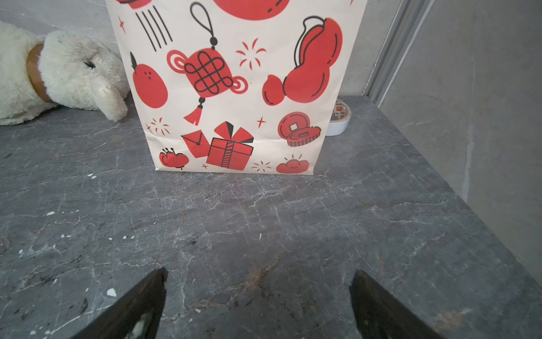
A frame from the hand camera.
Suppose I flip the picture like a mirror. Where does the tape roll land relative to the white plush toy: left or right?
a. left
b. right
a
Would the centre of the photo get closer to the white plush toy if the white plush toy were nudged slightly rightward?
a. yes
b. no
a
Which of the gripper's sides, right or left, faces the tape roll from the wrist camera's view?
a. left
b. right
b
